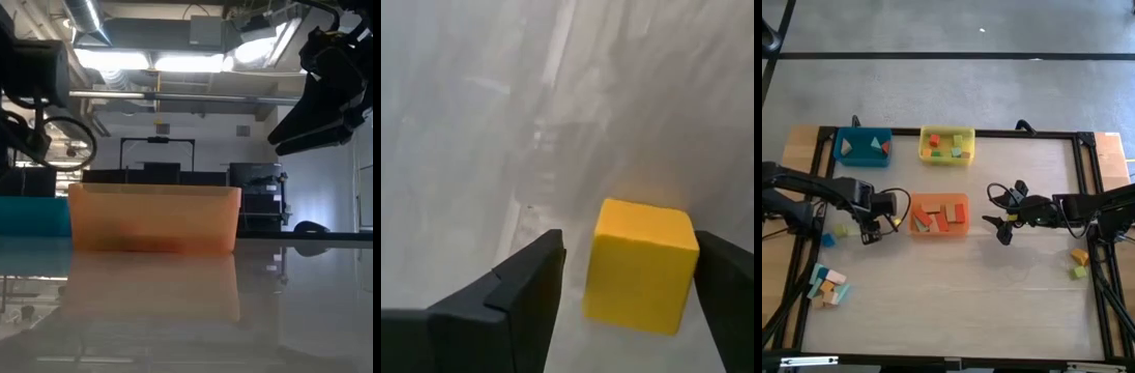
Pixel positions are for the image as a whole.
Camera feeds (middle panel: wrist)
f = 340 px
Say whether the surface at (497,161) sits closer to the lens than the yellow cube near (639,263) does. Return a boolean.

false

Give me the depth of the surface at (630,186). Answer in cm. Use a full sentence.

Measured from the camera, the surface at (630,186) is 11.9 cm away.

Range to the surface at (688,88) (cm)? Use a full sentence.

The distance from the camera to the surface at (688,88) is 10.6 cm.

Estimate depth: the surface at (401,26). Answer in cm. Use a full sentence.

The range from the camera to the surface at (401,26) is 11.9 cm.

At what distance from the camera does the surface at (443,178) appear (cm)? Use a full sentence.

The surface at (443,178) is at a depth of 13.2 cm.

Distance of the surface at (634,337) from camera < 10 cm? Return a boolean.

false

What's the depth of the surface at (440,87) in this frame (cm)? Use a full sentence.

The range from the camera to the surface at (440,87) is 12.2 cm.

